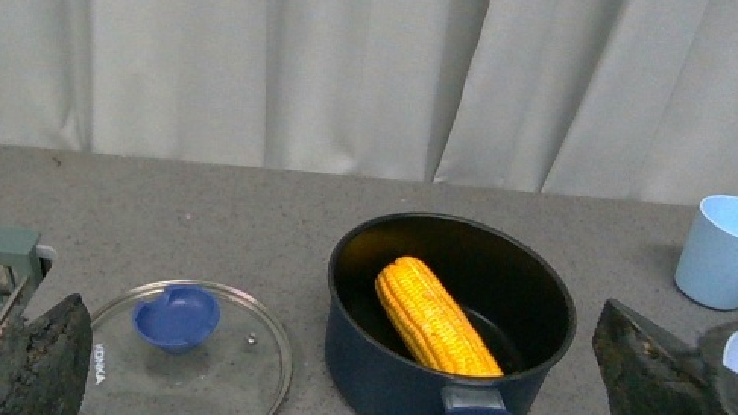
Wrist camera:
The corn: how far in front of the fingers, along the direction the hand points (meters)?
0.230 m
Gripper needs to face the corn. What's the shift across and up/down (meters)?
right 0.099 m, down 0.216 m
How far am I from the pot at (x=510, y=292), measured at the fingertips (meters)?
0.414 m
